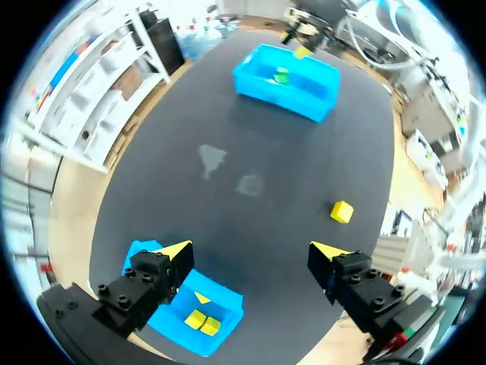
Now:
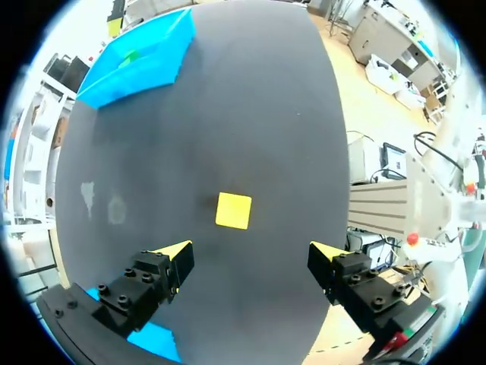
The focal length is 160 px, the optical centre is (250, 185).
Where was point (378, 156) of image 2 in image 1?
[393, 219]
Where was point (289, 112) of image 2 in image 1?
[370, 174]
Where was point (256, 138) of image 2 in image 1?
[354, 181]
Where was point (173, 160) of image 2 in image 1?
[313, 173]
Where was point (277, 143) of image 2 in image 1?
[362, 188]
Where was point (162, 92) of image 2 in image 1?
[308, 123]
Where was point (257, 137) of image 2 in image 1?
[355, 181]
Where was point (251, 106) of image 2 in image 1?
[355, 163]
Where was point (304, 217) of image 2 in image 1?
[363, 229]
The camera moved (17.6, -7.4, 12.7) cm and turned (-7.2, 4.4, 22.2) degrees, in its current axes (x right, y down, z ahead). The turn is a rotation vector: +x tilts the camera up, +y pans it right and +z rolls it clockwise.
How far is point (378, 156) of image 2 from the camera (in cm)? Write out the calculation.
In image 1: (393, 219)
Lens distortion: too large to triangulate
Depth by eye ≈ 65.9 cm
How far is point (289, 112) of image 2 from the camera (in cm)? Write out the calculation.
In image 1: (370, 174)
Lens distortion: too large to triangulate
Depth by eye ≈ 18.8 cm
